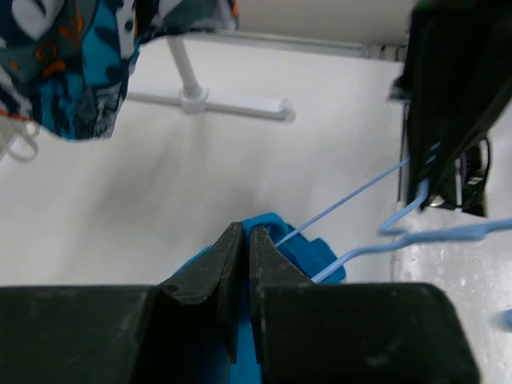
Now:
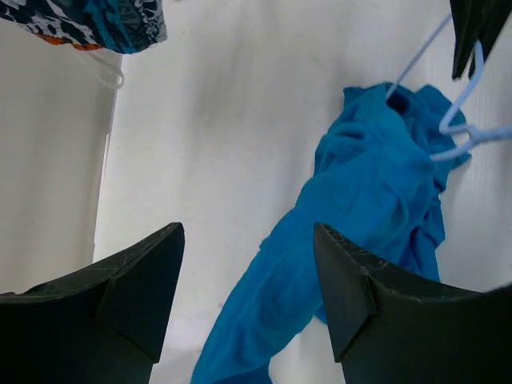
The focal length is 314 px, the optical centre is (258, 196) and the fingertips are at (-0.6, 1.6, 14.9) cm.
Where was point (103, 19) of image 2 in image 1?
[52, 102]
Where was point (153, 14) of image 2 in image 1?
[108, 117]
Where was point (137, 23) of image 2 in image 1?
[90, 119]
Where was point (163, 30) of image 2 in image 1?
[110, 130]
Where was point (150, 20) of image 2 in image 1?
[103, 120]
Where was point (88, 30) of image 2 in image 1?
[28, 105]
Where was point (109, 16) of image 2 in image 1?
[61, 103]
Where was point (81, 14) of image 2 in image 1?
[31, 91]
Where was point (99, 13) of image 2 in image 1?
[51, 96]
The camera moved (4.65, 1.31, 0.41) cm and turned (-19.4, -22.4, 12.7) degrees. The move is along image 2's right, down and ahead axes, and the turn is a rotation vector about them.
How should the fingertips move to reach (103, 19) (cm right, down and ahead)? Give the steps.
Match in image 1: (52, 102)
Lens distortion: small
With the camera's turn undone = (52, 102) rotated by (19.4, 22.4, -12.7) degrees = (157, 34)
Shift in x = 157 - 103 = 54 px
Pixels from centre = 157 - 258 = -101 px
Depth = (focal length * move right - pixels from centre * move ahead) / shift = (314 * 4.65 - (-101) * 0.41) / 54 = (1460.1 - (-41.41)) / 54 = 1501.51 / 54 = 27.8 cm
Right of the camera ~ -13.9 cm
Down from the camera ~ -15.9 cm
From the fingertips = (right, down, depth) - fingertips = (-13.9, -15.9, 27.8) - (-0.6, 1.6, 14.9) = (-13.3, -17.5, 12.9) cm
Would the fingertips close on that exact spot? no
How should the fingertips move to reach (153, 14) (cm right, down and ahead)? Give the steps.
Match in image 1: (108, 117)
Lens distortion: small
With the camera's turn undone = (108, 117) rotated by (19.4, 22.4, -12.7) degrees = (206, 30)
Shift in x = 206 - 153 = 53 px
Pixels from centre = 206 - 258 = -52 px
Depth = (focal length * move right - pixels from centre * move ahead) / shift = (314 * 4.65 - (-52) * 0.41) / 53 = (1460.1 - (-21.32)) / 53 = 1481.42 / 53 = 28.0 cm
Right of the camera ~ -9.5 cm
Down from the camera ~ -16.5 cm
From the fingertips = (right, down, depth) - fingertips = (-9.5, -16.5, 28.0) - (-0.6, 1.6, 14.9) = (-8.9, -18.1, 13.1) cm
Would the fingertips close on that exact spot? no
